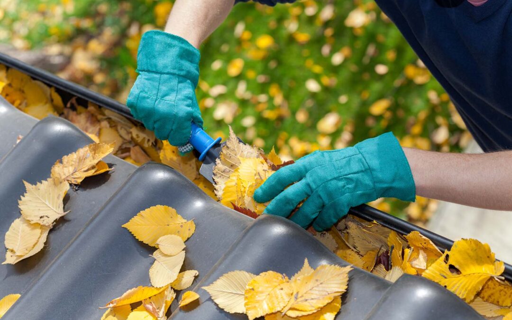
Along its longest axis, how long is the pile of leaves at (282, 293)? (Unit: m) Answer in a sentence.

The estimate for the length of the pile of leaves at (282, 293) is 0.17 meters.

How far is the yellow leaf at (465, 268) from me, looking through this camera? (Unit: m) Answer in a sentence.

The picture puts the yellow leaf at (465, 268) at a depth of 0.90 meters.

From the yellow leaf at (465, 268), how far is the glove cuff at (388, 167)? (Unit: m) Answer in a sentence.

The vector from the yellow leaf at (465, 268) to the glove cuff at (388, 167) has a length of 0.21 meters.

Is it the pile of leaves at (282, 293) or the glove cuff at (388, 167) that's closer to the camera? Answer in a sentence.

Comparing the pile of leaves at (282, 293) and the glove cuff at (388, 167), the smaller distance from the camera belongs to the pile of leaves.

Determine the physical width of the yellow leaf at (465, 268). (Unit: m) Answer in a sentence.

From the image, the width of the yellow leaf at (465, 268) is estimated at 0.10 meters.

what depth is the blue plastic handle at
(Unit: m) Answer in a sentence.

The estimated depth of the blue plastic handle from the camera is 1.12 meters.

